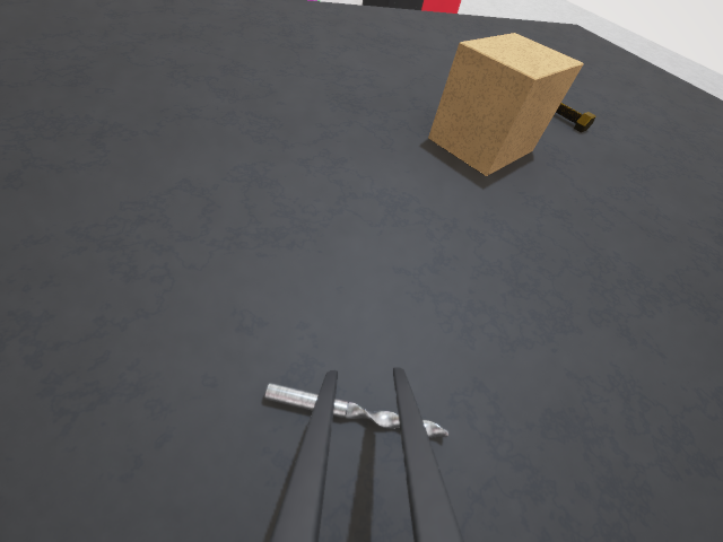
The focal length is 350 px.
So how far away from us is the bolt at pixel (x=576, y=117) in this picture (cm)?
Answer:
40.9
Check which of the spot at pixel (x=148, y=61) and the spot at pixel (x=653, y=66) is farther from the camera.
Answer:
spot at pixel (x=653, y=66)
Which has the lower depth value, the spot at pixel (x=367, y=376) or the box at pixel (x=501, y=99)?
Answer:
spot at pixel (x=367, y=376)
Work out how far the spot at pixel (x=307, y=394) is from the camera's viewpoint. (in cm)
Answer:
16.0
